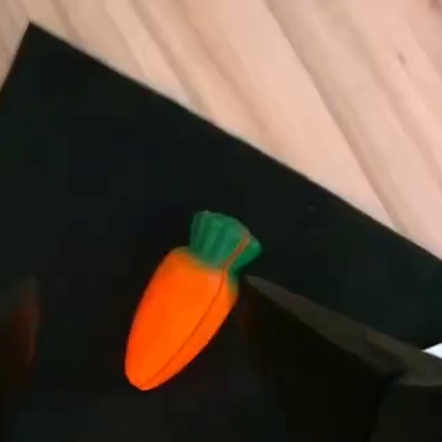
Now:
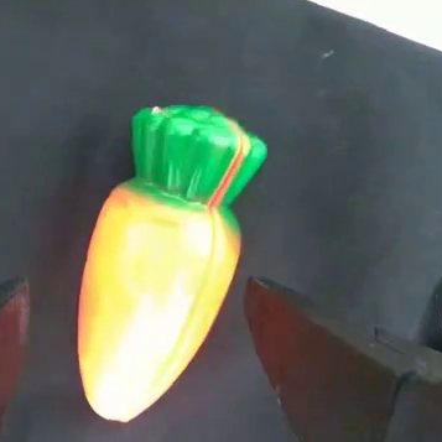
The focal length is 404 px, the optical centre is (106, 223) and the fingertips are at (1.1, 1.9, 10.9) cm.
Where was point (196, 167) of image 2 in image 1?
[220, 245]
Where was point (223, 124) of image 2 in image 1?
[239, 226]
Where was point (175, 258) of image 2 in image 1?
[198, 291]
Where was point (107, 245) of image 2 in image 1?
[160, 281]
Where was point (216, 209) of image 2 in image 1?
[226, 269]
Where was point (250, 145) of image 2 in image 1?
[250, 239]
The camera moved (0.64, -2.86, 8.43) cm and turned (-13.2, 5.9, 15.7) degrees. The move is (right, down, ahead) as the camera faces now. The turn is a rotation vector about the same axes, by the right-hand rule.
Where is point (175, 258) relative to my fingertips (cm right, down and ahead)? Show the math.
In image 1: (198, 291)
Lens distortion: small
Without the rotation = (198, 291) rotated by (13.2, -5.9, -15.7) degrees = (157, 177)
Parallax in y = 177 - 258 = -81 px
Pixels from centre = 177 - 223 = -46 px
Depth = (focal length × move down - pixels from centre × move ahead) / parallax = (404 × (-2.86) - (-46) × 8.43) / (-81) = (-1155.44 - (-387.78)) / (-81) = -767.66 / (-81) = 9.5 cm
Right of the camera = (x - centre x) × depth / focal length = (175 - 106) × 9.5 / 404 = 1.6 cm
Down from the camera = (y - centre y) × depth / focal length = (258 - 223) × 9.5 / 404 = 0.8 cm
Offset = (right, down, depth) - fingertips = (1.6, 0.8, 9.5) - (1.1, 1.9, 10.9) = (0.5, -1.1, -1.4) cm
Between the fingers? maybe
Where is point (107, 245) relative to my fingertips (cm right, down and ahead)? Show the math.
In image 1: (160, 281)
Lens distortion: small
Without the rotation = (160, 281) rotated by (13.2, -5.9, -15.7) degrees = (119, 177)
Parallax in y = 177 - 245 = -68 px
Pixels from centre = 177 - 223 = -46 px
Depth = (focal length × move down - pixels from centre × move ahead) / parallax = (404 × (-2.86) - (-46) × 8.43) / (-68) = (-1155.44 - (-387.78)) / (-68) = -767.66 / (-68) = 11.3 cm
Right of the camera = (x - centre x) × depth / focal length = (107 - 106) × 11.3 / 404 = 0.0 cm
Down from the camera = (y - centre y) × depth / focal length = (245 - 223) × 11.3 / 404 = 0.6 cm
Offset = (right, down, depth) - fingertips = (0.0, 0.6, 11.3) - (1.1, 1.9, 10.9) = (-1.1, -1.3, 0.4) cm
Between the fingers? maybe
